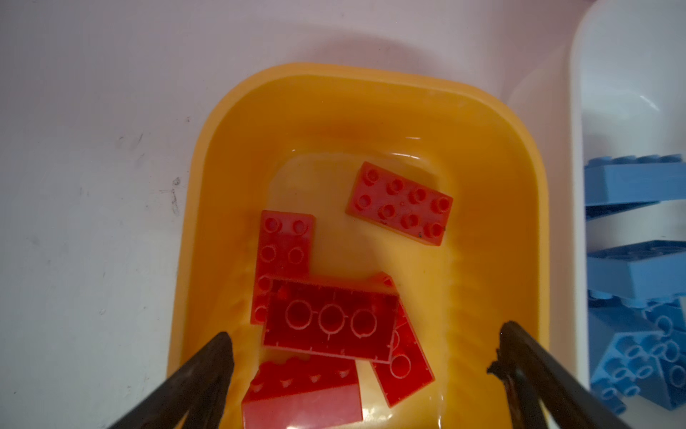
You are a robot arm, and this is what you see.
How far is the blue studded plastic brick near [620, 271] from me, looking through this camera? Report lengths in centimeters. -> Its depth is about 13.0 cm.
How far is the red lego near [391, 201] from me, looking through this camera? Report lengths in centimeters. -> Its depth is about 15.2 cm.
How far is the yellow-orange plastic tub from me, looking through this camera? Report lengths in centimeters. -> Its depth is about 15.3 cm.
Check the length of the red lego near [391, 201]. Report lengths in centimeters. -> It measures roughly 6.3 cm.
